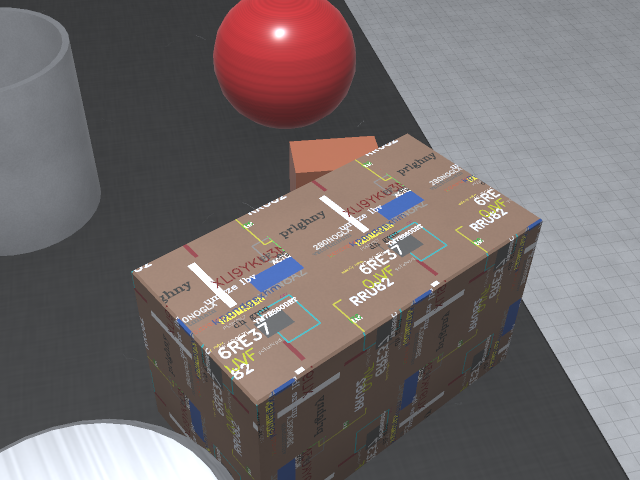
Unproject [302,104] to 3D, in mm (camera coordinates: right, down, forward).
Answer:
(-9, -72, 429)

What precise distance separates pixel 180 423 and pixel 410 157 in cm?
13.4

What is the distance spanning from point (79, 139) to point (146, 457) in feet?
0.77

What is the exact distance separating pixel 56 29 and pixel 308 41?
0.407 feet

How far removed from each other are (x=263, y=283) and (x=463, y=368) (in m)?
0.10

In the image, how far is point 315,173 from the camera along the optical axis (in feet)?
1.27

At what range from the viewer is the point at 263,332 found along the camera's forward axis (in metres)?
0.25

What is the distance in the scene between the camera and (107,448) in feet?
0.59

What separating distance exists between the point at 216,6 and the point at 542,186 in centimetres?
125.6

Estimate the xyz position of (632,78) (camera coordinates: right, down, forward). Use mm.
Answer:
(795, -411, 2046)

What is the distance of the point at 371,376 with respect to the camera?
0.871 ft

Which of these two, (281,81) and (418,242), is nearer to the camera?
(418,242)

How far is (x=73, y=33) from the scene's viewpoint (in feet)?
1.79

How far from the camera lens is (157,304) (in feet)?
0.85

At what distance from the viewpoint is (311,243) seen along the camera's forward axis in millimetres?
277

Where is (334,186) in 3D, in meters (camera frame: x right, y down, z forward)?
(0.005, -0.020, 0.300)

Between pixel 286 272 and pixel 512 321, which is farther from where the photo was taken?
pixel 512 321

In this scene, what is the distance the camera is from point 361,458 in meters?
0.30

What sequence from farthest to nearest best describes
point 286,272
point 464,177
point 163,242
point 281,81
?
point 281,81 → point 163,242 → point 464,177 → point 286,272

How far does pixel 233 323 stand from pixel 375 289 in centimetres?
4.7

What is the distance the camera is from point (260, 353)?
0.24 m

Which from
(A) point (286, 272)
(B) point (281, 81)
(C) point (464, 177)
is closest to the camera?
(A) point (286, 272)

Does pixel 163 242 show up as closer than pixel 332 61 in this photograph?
Yes
